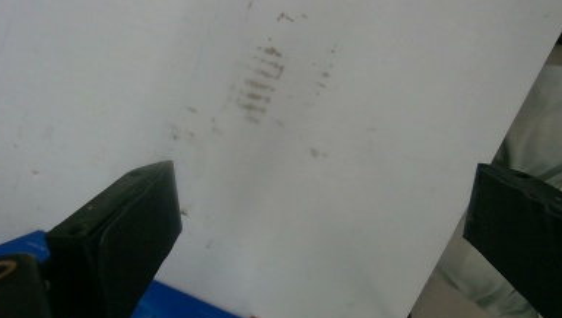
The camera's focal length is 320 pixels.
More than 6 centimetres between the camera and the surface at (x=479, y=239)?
yes
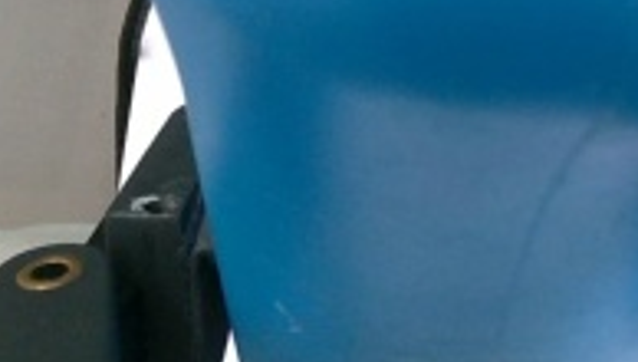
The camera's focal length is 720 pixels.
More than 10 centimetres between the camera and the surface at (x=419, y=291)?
no
